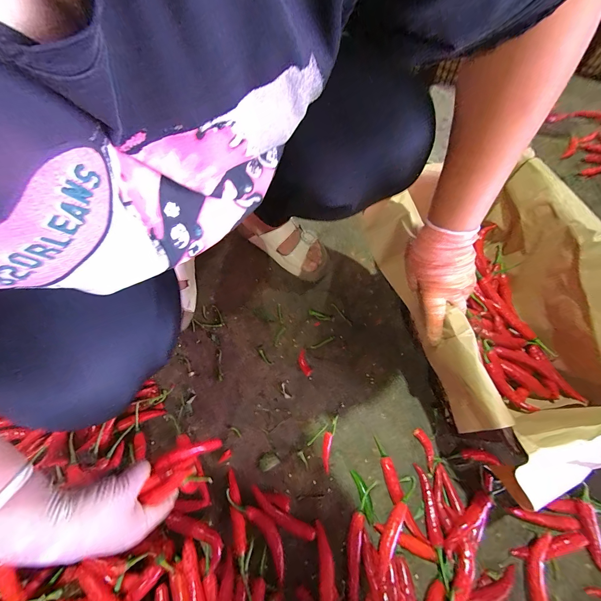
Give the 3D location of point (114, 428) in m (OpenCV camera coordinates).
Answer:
(-0.327, 0.225, 0.499)

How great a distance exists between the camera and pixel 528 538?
442mm

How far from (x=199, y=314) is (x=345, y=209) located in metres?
0.407

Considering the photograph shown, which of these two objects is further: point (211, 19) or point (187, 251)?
point (187, 251)

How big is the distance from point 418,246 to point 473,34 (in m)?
0.219

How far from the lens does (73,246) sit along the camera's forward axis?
0.588 feet

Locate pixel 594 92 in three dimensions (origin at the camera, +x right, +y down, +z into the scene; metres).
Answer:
(1.042, -0.736, 1.010)

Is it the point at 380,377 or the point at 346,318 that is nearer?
the point at 380,377

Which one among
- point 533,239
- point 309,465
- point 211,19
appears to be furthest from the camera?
point 533,239

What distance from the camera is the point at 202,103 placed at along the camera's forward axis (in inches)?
6.76

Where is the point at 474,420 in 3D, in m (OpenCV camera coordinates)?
(0.223, 0.154, 0.366)

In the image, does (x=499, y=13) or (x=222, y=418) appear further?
(x=222, y=418)

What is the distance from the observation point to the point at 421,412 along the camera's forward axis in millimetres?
531

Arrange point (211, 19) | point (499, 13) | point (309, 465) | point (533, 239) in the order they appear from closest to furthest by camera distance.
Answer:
point (211, 19) → point (499, 13) → point (309, 465) → point (533, 239)

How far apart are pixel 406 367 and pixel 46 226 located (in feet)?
1.886

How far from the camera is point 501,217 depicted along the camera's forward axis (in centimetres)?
61.5

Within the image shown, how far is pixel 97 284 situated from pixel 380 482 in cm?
50.1

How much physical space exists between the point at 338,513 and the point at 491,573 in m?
0.235

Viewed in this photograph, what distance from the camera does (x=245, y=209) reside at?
307mm

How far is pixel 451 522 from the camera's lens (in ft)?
1.424

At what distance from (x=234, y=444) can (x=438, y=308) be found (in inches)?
16.02

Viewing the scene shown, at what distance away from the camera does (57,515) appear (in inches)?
9.93

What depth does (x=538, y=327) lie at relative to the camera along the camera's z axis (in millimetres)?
568
